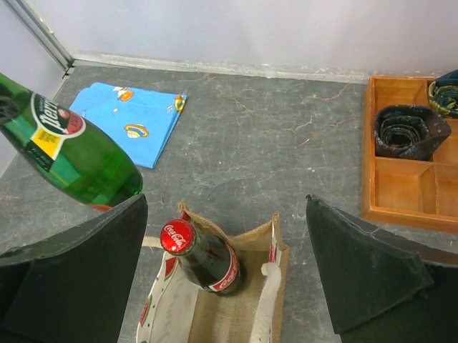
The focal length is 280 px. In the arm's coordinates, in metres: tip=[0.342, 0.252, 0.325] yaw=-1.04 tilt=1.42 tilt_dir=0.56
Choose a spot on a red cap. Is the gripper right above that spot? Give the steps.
Red cap: pixel (177, 234)
Spot straight below the gripper: (264, 286)
Gap right in the image ≈ -0.049 m
Gap up in the image ≈ 0.007 m
Image right, in the arm's axes = (cos(yaw), sin(yaw)) = (cos(-1.04), sin(-1.04)) = (0.506, -0.862)
Image up, in the arm's axes = (-sin(yaw), cos(yaw)) = (0.862, 0.506)
Move = gap right × image right + gap up × image up = -0.049 × (0.506, -0.862) + 0.007 × (0.862, 0.506) = (-0.019, 0.046) m
New position = tip + move = (0.342, 0.252) + (-0.019, 0.046) = (0.323, 0.298) m
Distance to move = √((-0.019)² + 0.046²) = 0.050 m
Lined up (within 0.02 m)? 0.050 ≥ 0.02, so no
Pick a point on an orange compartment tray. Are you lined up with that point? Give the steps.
Orange compartment tray: pixel (406, 192)
Spot straight below the gripper: (264, 286)
Gap right in the image ≈ 0.234 m
Gap up in the image ≈ 0.132 m
Image right, in the arm's axes = (cos(yaw), sin(yaw)) = (cos(-1.04), sin(-1.04)) = (0.506, -0.862)
Image up, in the arm's axes = (-sin(yaw), cos(yaw)) = (0.862, 0.506)
Move = gap right × image right + gap up × image up = 0.234 × (0.506, -0.862) + 0.132 × (0.862, 0.506) = (0.232, -0.135) m
New position = tip + move = (0.342, 0.252) + (0.232, -0.135) = (0.574, 0.117) m
Distance to move = √(0.232² + (-0.135)²) = 0.268 m
Lined up (within 0.02 m)? 0.268 ≥ 0.02, so no
